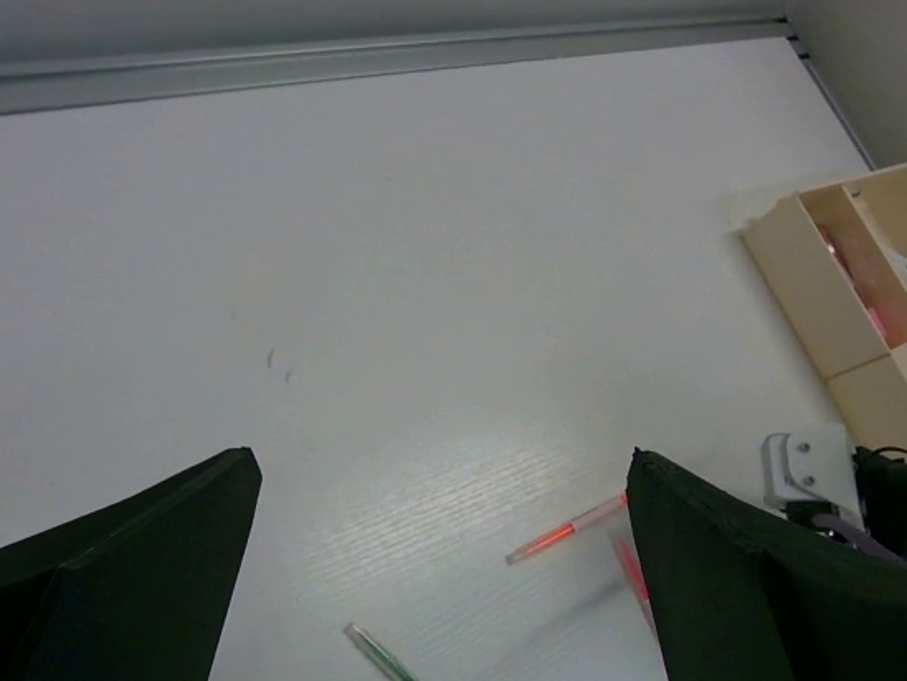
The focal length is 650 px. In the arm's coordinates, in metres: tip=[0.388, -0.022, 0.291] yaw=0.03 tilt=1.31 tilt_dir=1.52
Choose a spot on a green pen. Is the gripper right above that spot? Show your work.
Green pen: at (384, 660)
Going straight down, the gripper lands at: (311, 596)
Gap right in the picture ≈ 0.047 m
Gap up in the picture ≈ -0.036 m
Picture right, in the arm's axes = (cos(yaw), sin(yaw)) = (cos(0.03), sin(0.03)) = (1.000, 0.030)
Picture up, in the arm's axes = (-sin(yaw), cos(yaw)) = (-0.030, 1.000)
Move = gap right × picture right + gap up × picture up = 0.047 × (1.000, 0.030) + (-0.036) × (-0.030, 1.000) = (0.048, -0.035) m
Goal = tip + move = (0.388, -0.022) + (0.048, -0.035) = (0.436, -0.057) m
Distance to move = √(0.048² + (-0.035)²) = 0.059 m
Lined up (within 0.02 m)? 0.059 ≥ 0.02, so no
